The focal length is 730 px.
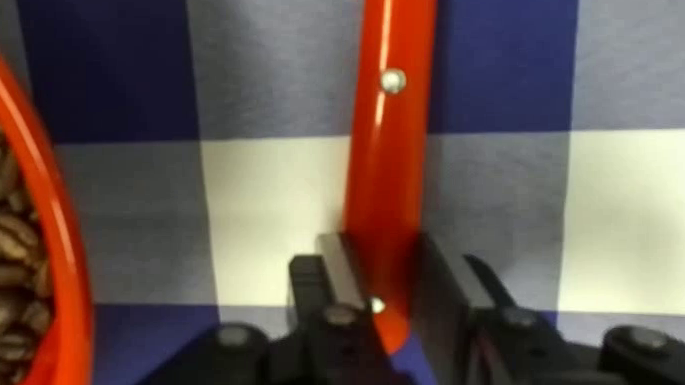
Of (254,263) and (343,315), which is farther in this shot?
(254,263)

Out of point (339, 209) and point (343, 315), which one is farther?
point (339, 209)

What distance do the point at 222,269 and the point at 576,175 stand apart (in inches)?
3.37

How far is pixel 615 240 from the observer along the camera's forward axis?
175mm

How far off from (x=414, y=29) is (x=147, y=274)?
9.0 centimetres

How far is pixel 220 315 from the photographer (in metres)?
0.19

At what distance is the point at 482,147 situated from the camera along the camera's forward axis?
17.0 cm

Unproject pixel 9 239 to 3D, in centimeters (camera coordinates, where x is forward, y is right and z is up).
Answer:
(16.0, -7.6, -1.1)

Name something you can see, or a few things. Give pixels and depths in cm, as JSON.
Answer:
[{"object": "spoon", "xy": [390, 132], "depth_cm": 15.9}]

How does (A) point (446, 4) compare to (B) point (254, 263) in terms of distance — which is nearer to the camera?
(A) point (446, 4)

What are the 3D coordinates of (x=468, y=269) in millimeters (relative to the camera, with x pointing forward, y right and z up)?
(156, 26, -16)

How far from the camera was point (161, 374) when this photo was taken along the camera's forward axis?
0.11 m

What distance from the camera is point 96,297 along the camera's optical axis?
188 millimetres

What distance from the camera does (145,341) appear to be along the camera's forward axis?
0.19 m

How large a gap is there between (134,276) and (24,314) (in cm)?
2.9

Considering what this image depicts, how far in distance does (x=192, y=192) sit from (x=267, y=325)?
4.1cm

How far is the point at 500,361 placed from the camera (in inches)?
4.85

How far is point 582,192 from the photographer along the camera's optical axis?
0.564ft
